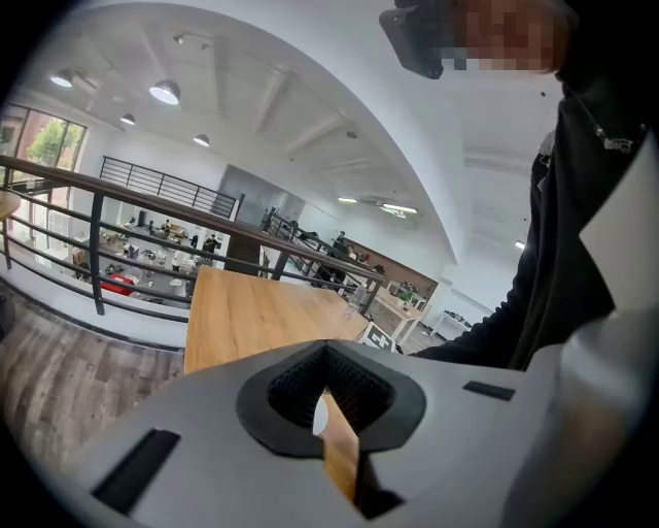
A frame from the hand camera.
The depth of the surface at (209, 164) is 3925 mm.
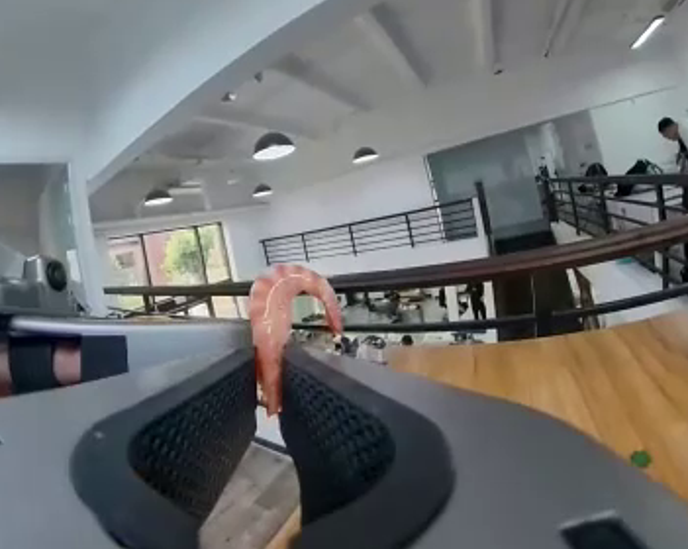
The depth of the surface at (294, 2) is 922 mm.
